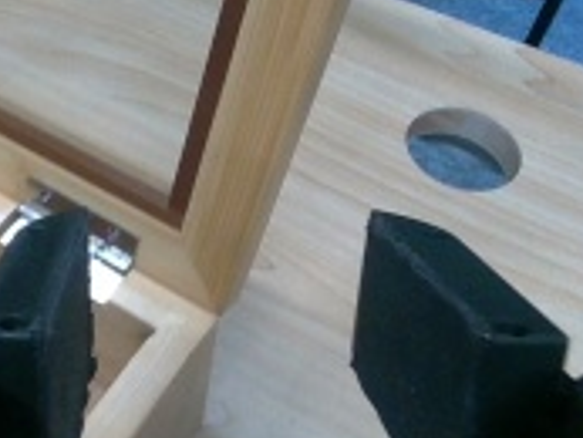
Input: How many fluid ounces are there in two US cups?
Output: There are 16 US fluid ounces in two US cups.
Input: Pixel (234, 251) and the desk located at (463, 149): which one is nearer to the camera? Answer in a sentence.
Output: Between pixel (234, 251) and the desk located at (463, 149), the lens is nearest to pixel (234, 251).
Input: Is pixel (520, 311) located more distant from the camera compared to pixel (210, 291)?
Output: no
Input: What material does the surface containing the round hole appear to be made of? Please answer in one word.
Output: Wood
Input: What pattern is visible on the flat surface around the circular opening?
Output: Pale, streaked grain lines
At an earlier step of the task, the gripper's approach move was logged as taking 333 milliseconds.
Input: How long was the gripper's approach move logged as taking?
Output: 333 milliseconds
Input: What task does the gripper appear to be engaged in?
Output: The gripper appears to be opening or closing the lid of a hinged box.
